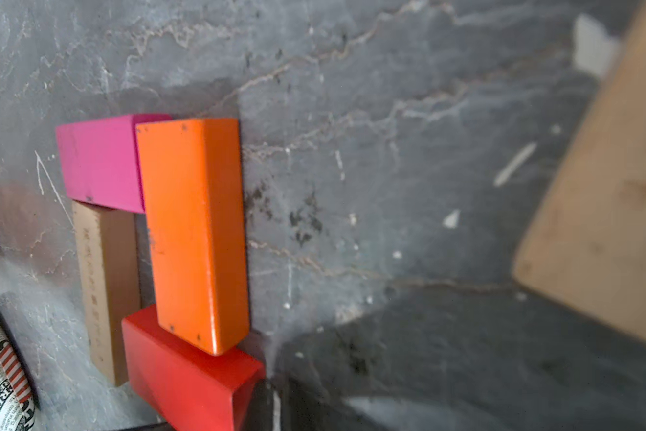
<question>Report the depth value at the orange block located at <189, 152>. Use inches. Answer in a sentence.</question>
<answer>The distance from the camera to the orange block located at <189, 152> is 3.3 in.</answer>
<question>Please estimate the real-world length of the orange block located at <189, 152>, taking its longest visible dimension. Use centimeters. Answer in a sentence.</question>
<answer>The estimated length of the orange block located at <189, 152> is 6.1 cm.</answer>
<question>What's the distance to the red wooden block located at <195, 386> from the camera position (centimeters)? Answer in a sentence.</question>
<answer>The red wooden block located at <195, 386> lies at roughly 10.2 cm from the camera.</answer>
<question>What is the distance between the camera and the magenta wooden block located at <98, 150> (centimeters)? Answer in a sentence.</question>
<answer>The estimated depth of the magenta wooden block located at <98, 150> from the camera is 11.4 cm.</answer>
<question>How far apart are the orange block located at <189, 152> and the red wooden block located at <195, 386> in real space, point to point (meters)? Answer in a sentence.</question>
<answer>The straight-line distance between the orange block located at <189, 152> and the red wooden block located at <195, 386> is 0.068 m.</answer>
